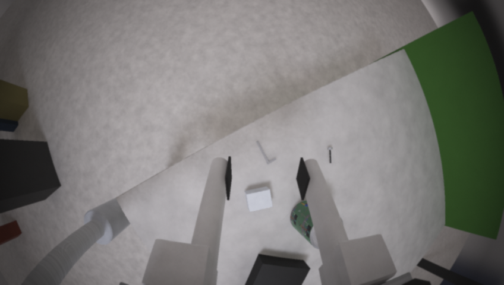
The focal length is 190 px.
Give me the depth of the block at (x=258, y=199).
(A) 0.235m
(B) 0.358m
(C) 0.155m
(D) 0.545m
Answer:
(B) 0.358m
Should you shift left or right to be lined up with the bolt at (x=330, y=154)?
(A) left
(B) right
Answer:
(B) right
you're the gripper. is the hex key at (x=264, y=154) less than 0.4m from your fingertips?
(A) No
(B) Yes
Answer:
(B) Yes
What distance along the pointing axis separates the jaws from the bolt at (x=330, y=154)?
(A) 0.520m
(B) 0.248m
Answer:
(B) 0.248m
